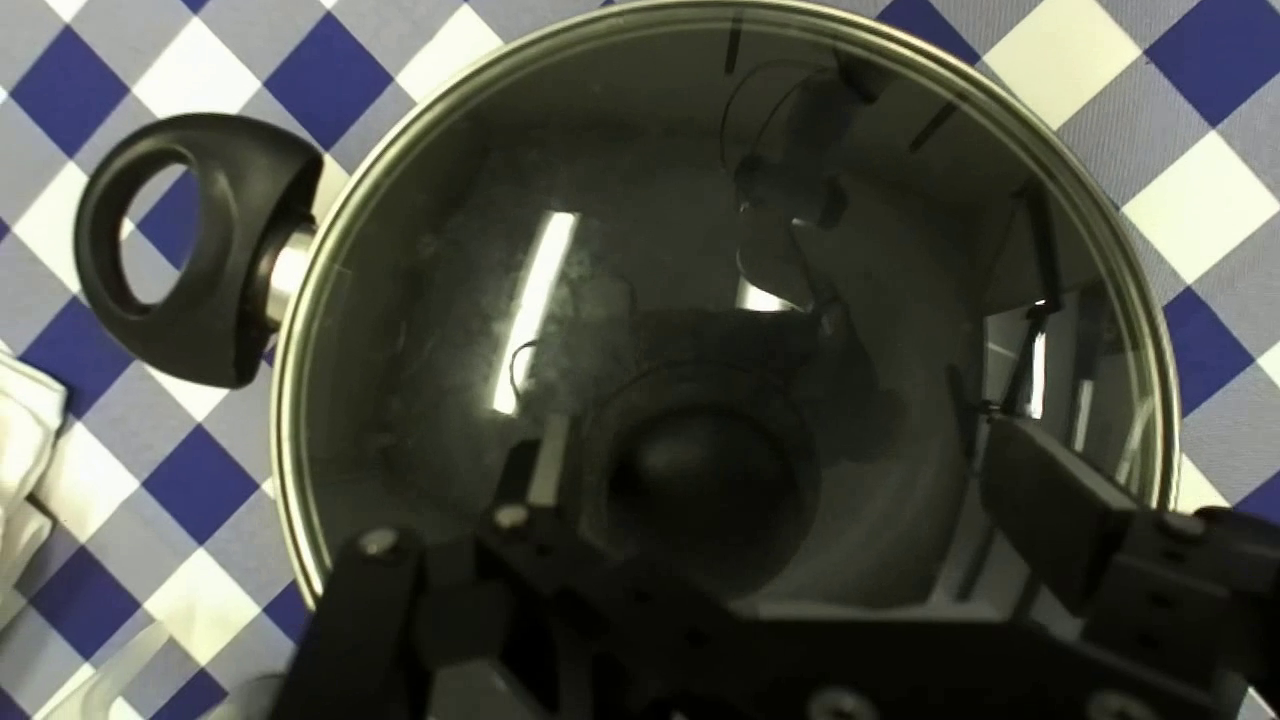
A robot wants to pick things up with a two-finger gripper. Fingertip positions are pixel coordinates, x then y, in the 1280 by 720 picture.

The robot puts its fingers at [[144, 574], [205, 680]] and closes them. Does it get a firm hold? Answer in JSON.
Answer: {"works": true}

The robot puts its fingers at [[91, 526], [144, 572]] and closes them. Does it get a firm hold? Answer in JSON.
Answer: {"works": false, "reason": "misses"}

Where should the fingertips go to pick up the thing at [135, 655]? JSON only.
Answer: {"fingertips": [[143, 608], [196, 650]]}

